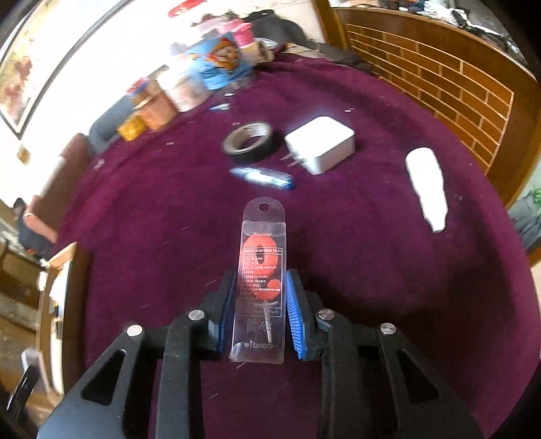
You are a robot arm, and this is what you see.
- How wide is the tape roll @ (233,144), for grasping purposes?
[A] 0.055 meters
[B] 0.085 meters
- A
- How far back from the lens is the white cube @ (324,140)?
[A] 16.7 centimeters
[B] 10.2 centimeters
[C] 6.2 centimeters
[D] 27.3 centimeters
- A
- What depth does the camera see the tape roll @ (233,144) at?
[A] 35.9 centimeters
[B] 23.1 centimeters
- B
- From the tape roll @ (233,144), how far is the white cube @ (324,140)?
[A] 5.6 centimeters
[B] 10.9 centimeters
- B
